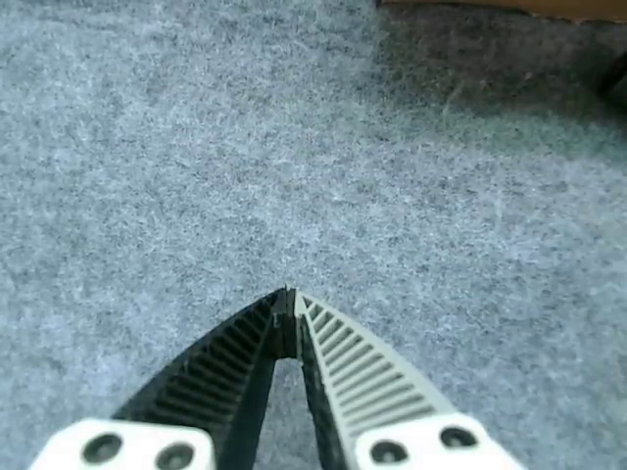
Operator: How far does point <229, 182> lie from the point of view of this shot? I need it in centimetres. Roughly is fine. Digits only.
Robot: 14
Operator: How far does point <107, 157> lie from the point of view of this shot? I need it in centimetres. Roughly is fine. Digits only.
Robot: 14
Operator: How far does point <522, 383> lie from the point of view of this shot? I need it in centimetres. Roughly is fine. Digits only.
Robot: 13
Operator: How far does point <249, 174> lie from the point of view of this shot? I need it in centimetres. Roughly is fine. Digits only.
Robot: 14
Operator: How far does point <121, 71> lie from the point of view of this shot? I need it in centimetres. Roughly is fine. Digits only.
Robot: 14
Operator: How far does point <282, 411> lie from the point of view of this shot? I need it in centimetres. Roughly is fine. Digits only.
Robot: 13
